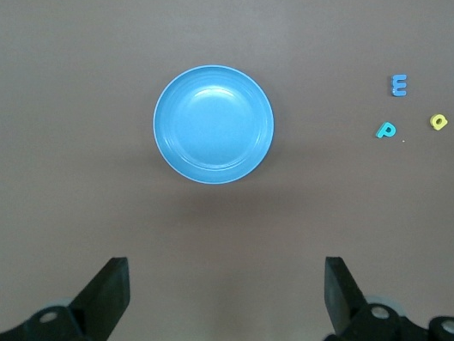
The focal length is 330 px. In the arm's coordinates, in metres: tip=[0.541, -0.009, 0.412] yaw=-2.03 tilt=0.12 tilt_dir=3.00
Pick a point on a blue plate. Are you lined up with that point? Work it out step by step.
Blue plate: pixel (214, 124)
Going straight down, the gripper lands at: (233, 126)
Gap right in the image: about -0.033 m
Gap up in the image: about 0.004 m
Image right, in the arm's axes = (cos(yaw), sin(yaw)) = (cos(-2.03), sin(-2.03)) = (-0.443, -0.896)
Image up, in the arm's axes = (-sin(yaw), cos(yaw)) = (0.896, -0.443)
Move = gap right * image right + gap up * image up = -0.033 * (-0.443, -0.896) + 0.004 * (0.896, -0.443) = (0.018, 0.028) m
Goal = tip + move = (0.541, -0.009) + (0.018, 0.028) = (0.559, 0.019) m
Distance to move = sqrt(0.018^2 + 0.028^2) = 0.033 m
Lined up (within 0.02 m)? 0.033 >= 0.02, so no
